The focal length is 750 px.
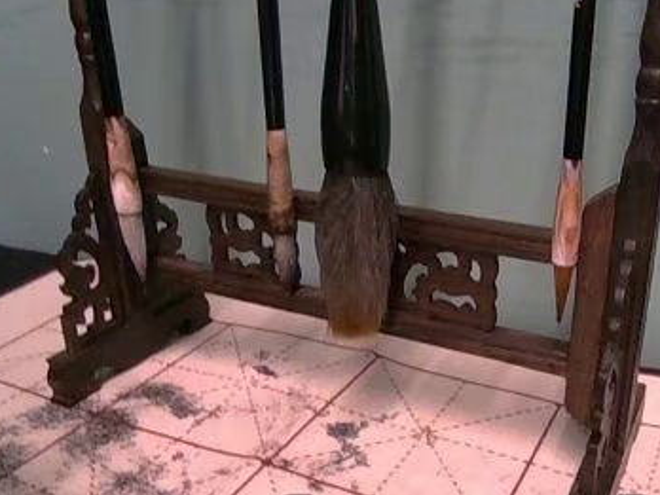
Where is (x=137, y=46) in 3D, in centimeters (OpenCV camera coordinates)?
(-11.5, -12.2, 47.8)

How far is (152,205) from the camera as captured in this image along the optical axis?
1.241 ft

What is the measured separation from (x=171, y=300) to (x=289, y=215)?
0.423 ft

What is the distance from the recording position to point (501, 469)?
30.1cm

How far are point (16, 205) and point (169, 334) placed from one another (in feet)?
0.69

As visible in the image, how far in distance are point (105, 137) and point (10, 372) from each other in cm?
13.7

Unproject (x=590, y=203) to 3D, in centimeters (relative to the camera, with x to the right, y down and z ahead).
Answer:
(9.0, -1.5, 25.1)

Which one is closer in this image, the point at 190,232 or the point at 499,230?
the point at 499,230

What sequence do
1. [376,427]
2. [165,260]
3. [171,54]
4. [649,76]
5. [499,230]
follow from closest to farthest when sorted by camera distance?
[649,76] < [499,230] < [376,427] < [165,260] < [171,54]

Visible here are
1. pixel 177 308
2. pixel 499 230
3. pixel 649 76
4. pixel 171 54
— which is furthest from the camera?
pixel 171 54

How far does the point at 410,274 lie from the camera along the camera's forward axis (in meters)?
0.31

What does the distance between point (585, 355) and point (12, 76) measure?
42.4 centimetres

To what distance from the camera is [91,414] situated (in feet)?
1.20

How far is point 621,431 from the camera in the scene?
0.26 m

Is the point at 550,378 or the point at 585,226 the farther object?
the point at 550,378

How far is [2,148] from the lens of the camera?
0.55m

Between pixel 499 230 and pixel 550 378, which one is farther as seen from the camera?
pixel 550 378

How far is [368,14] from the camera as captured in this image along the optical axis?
10.33 inches

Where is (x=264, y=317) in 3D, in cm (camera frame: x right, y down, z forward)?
(-3.7, 4.2, 44.7)

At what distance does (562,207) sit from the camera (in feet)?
0.81

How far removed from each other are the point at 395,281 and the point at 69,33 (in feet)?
0.99

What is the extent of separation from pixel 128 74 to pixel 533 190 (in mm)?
266

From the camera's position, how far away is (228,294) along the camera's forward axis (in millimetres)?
359
